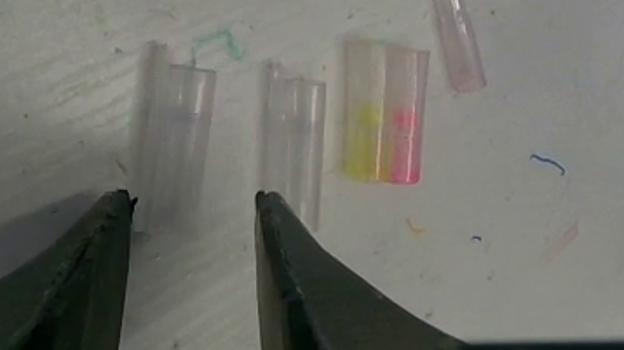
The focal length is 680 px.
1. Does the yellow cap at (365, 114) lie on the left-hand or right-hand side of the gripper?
For the yellow cap at (365, 114), it's right.
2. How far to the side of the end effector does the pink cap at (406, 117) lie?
It comes to 6 centimetres to the right.
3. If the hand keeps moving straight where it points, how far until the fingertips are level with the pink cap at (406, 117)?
Around 5 centimetres forward.
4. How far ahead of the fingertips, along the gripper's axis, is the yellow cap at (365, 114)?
Approximately 4 centimetres.
